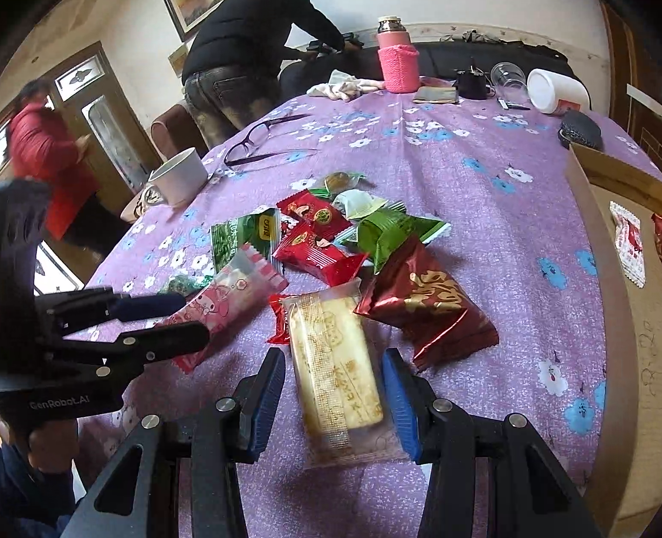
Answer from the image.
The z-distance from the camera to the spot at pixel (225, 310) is 15.7 centimetres.
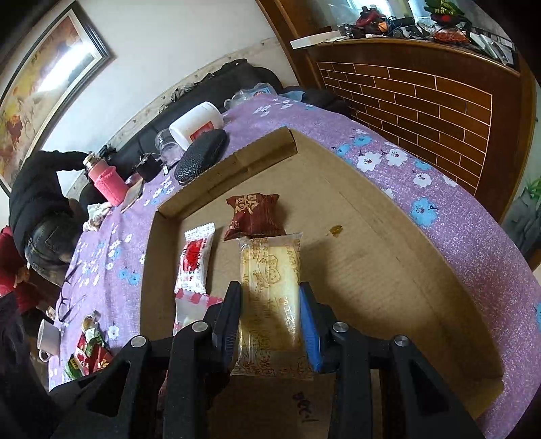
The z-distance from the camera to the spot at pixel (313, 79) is 109.9 centimetres.
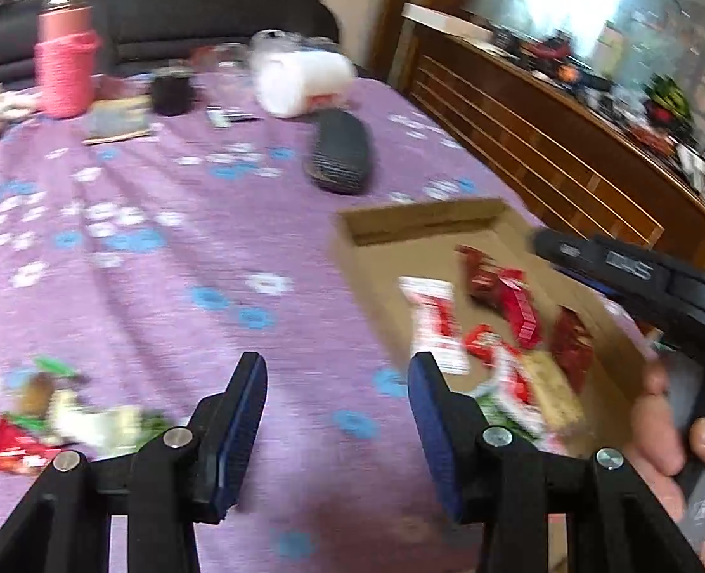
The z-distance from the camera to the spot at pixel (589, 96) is 79.0 centimetres.
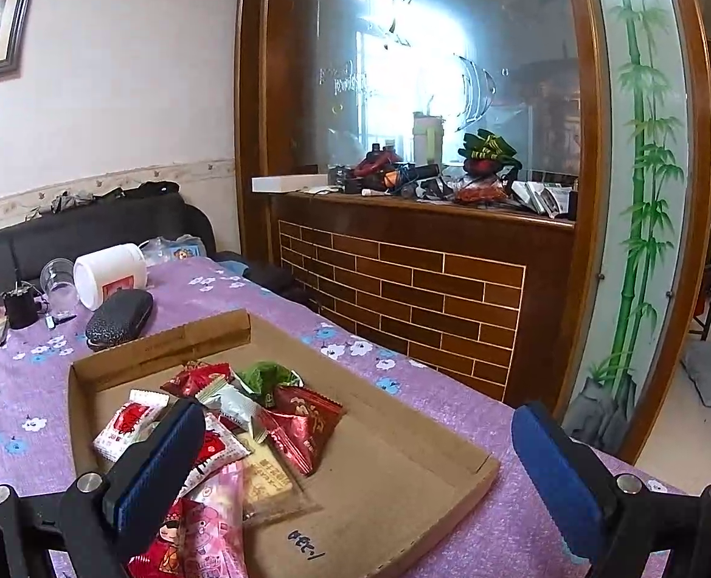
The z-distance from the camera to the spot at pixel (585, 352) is 84.2 centimetres.
